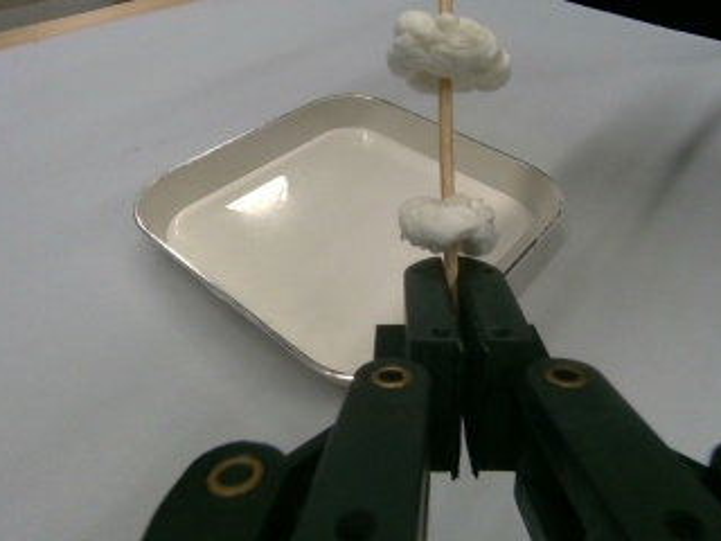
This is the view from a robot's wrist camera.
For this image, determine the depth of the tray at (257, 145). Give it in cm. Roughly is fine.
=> 26 cm
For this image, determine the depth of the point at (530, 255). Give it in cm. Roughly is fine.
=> 22 cm
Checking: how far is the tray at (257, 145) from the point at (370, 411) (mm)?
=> 217 mm
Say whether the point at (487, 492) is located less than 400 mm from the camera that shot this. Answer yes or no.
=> Yes
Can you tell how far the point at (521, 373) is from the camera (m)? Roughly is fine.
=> 0.07 m
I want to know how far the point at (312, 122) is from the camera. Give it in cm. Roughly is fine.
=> 28 cm
